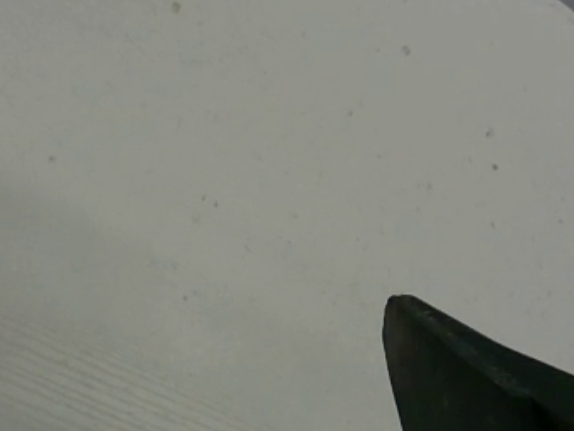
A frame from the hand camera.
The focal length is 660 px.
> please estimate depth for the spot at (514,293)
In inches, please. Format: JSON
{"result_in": 18.8}
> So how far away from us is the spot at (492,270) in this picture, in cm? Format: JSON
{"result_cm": 47.4}
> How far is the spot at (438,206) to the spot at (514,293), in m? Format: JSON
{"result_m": 0.083}
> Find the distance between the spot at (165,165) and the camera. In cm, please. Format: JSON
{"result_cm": 36.6}
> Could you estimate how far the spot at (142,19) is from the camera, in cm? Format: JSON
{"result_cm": 38.8}
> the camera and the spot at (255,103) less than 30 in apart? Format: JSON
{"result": true}
